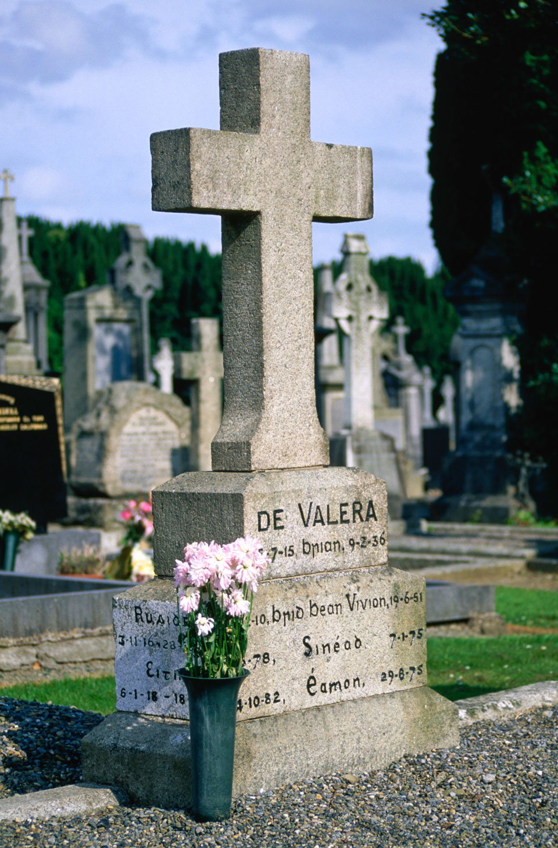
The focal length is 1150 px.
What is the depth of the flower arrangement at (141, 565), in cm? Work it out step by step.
Opposite edges: (138, 543), (138, 582)
Real span ~ 30.6 cm
Span in pixels = 582 - 543 = 39 px
Depth = focal length * real span / span in pixels = 1150 * 30.6 / 39 = 902.3 cm
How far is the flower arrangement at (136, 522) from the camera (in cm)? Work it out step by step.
Opposite edges: (133, 499), (133, 544)
Real span ~ 38.6 cm
Span in pixels = 544 - 499 = 45 px
Depth = focal length * real span / span in pixels = 1150 * 38.6 / 45 = 986.4 cm
